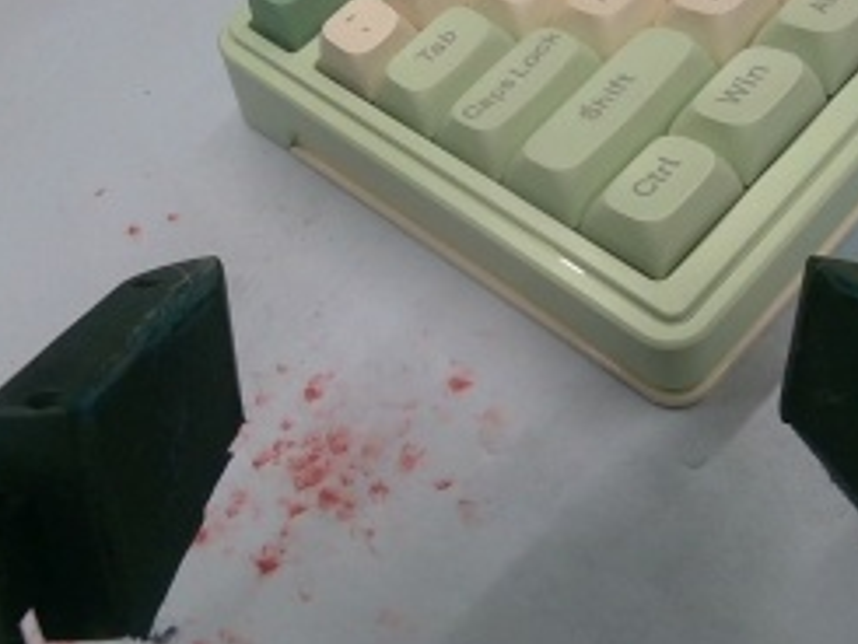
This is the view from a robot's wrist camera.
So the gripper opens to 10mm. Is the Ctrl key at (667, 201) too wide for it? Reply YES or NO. YES
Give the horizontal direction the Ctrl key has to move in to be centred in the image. left
